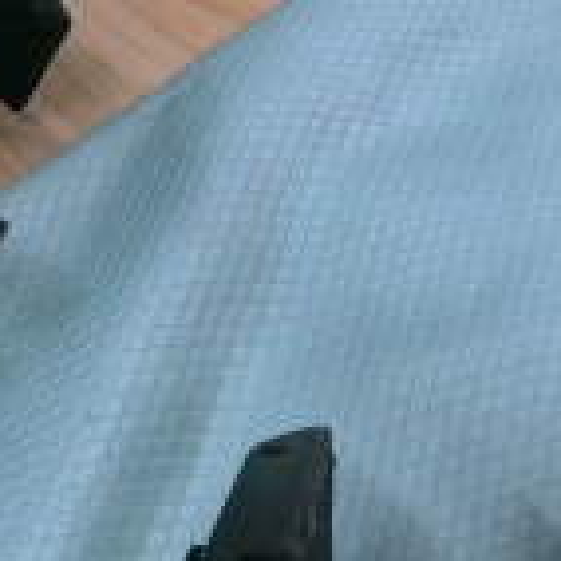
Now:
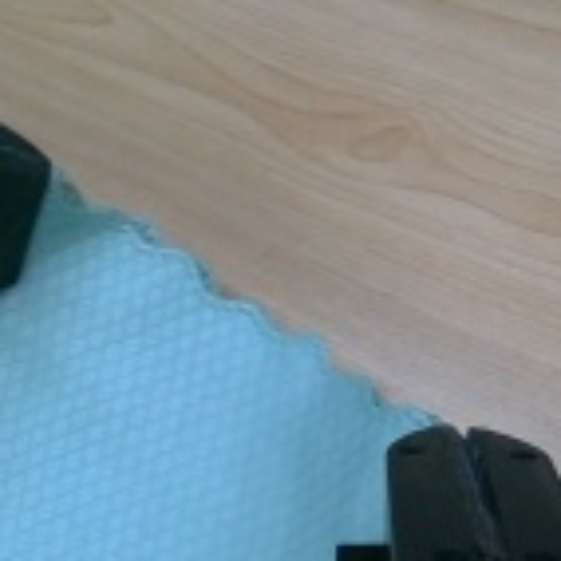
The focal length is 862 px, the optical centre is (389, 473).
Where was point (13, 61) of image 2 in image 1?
out of view
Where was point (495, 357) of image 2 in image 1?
out of view
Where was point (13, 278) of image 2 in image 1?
moved
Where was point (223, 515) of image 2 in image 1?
out of view
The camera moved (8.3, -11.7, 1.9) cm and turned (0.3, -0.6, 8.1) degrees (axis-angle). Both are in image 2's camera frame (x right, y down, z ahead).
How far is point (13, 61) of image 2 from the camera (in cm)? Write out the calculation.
Same point in image 1: out of view, so can't triangulate
Depth by eye ~ 24.7 cm
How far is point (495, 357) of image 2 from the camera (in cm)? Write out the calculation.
Same point in image 1: out of view, so can't triangulate
Depth by eye ~ 17.1 cm
